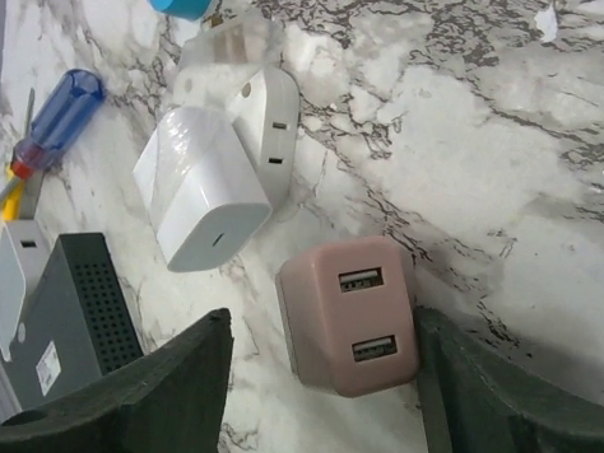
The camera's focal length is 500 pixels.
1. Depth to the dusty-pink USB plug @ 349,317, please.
Approximately 0.127 m
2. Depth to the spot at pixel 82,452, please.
Approximately 0.065 m
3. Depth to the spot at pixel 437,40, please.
Approximately 0.146 m
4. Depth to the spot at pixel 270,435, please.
Approximately 0.208 m
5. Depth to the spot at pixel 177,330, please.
Approximately 0.261 m
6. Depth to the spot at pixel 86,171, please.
Approximately 0.340 m
